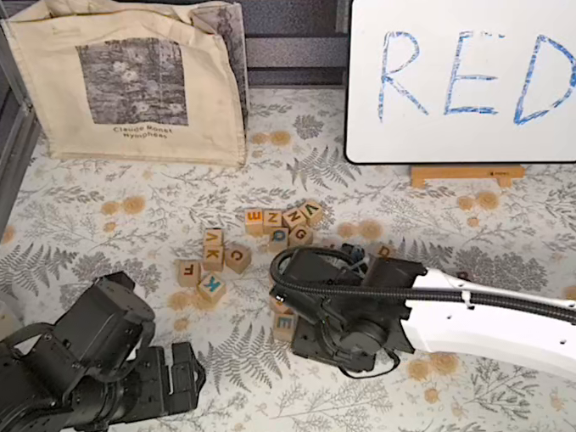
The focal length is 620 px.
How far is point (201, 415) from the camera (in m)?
0.842
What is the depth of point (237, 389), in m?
0.868
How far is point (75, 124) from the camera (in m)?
1.065
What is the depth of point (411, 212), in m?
1.056
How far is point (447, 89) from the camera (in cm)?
99.8
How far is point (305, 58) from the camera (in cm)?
122.8
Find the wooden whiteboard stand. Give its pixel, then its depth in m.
(419, 175), 1.068 m
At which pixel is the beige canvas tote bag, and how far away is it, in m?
(102, 75), 1.008 m
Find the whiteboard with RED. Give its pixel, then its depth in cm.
(490, 75), 98.4 cm
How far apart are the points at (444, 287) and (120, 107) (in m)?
0.674
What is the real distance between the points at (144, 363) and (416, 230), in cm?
56.2
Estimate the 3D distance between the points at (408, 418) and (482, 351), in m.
0.367
